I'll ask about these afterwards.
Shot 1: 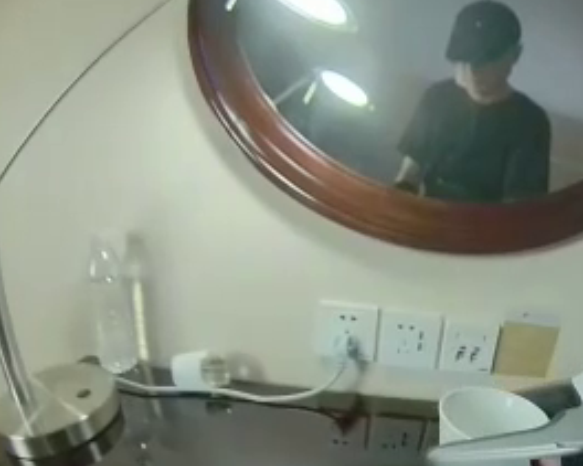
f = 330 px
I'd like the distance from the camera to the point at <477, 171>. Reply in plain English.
The distance between the lens and the point at <477, 171> is 41.8 cm.
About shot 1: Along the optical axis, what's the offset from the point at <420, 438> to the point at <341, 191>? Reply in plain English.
The extra depth of the point at <341, 191> over the point at <420, 438> is 10.6 cm.
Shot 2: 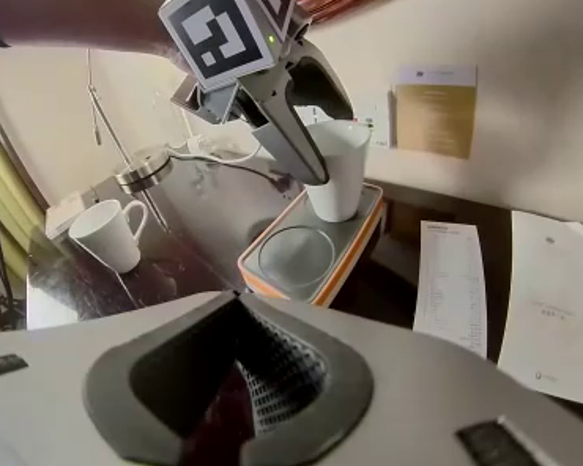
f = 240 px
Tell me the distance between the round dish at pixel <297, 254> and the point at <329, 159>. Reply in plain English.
Straight-line distance, the round dish at pixel <297, 254> to the point at <329, 159>: 10.3 cm.
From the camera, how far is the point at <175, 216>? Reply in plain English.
The point at <175, 216> lies at roughly 40.3 cm from the camera.
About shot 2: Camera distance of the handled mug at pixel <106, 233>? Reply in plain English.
The camera sees the handled mug at pixel <106, 233> at a depth of 25.6 cm.
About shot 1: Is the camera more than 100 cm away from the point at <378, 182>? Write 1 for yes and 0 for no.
0
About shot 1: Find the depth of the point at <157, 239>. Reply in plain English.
The point at <157, 239> is at a depth of 57.2 cm.
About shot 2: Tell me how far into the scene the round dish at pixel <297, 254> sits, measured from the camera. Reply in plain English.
The round dish at pixel <297, 254> is at a depth of 25.7 cm.
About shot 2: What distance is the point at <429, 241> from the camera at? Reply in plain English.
The z-distance from the camera to the point at <429, 241> is 28.1 cm.
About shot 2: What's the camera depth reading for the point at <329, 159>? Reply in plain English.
The z-distance from the camera to the point at <329, 159> is 20.8 cm.
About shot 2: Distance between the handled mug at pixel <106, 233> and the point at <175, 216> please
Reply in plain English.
The 3D distance between the handled mug at pixel <106, 233> and the point at <175, 216> comes to 15.4 cm.
